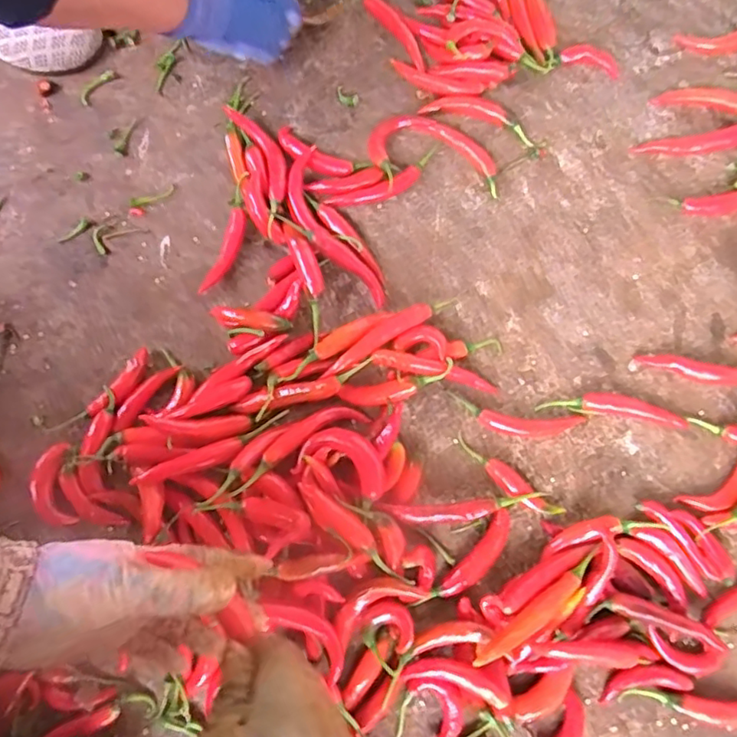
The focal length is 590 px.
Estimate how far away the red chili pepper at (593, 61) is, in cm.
60.6
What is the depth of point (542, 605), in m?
0.455
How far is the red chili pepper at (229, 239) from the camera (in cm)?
55.3
